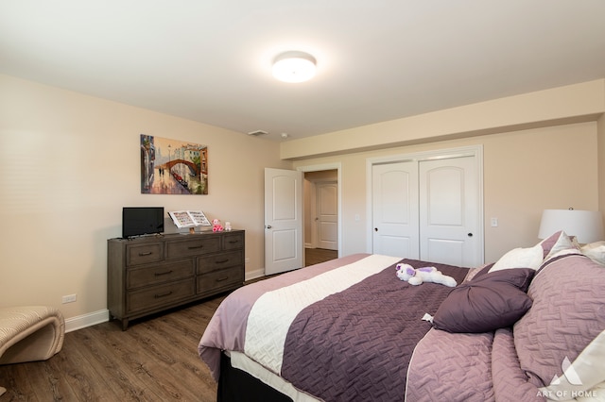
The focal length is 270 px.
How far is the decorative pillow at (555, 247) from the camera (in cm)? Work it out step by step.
Endpoints: (542, 248), (574, 236)
True span ≈ 19.6 cm
Span in pixels = sqrt((574 - 542)^2 + (248 - 236)^2) = 34 px
Depth = focal length * true span / span in pixels = 270 * 19.6 / 34 = 155.6 cm
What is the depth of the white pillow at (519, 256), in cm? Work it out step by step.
Endpoints: (493, 264), (543, 261)
True span ≈ 27.8 cm
Span in pixels = sqrt((543 - 493)^2 + (264 - 261)^2) = 50 px
Depth = focal length * true span / span in pixels = 270 * 27.8 / 50 = 150.1 cm
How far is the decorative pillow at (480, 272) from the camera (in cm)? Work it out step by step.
Endpoints: (464, 278), (493, 264)
True span ≈ 23.2 cm
Span in pixels = sqrt((493 - 464)^2 + (278 - 264)^2) = 32 px
Depth = focal length * true span / span in pixels = 270 * 23.2 / 32 = 195.8 cm
